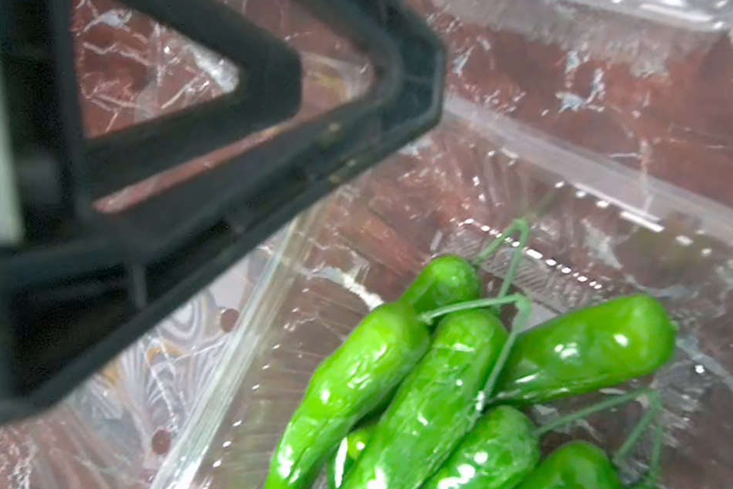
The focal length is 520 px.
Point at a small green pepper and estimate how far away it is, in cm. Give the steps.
Pixel: (606, 344)
Opposite edges: (500, 376), (673, 324)
Apparent size = sqrt((673 - 500)^2 + (376 - 324)^2) = 181 px
Actual size ≈ 5.2 cm
Depth = focal length * actual size / apparent size = 520 * 5.2 / 181 = 14.9 cm
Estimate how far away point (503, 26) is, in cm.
20.0
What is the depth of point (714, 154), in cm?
17.1
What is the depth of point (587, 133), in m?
0.18
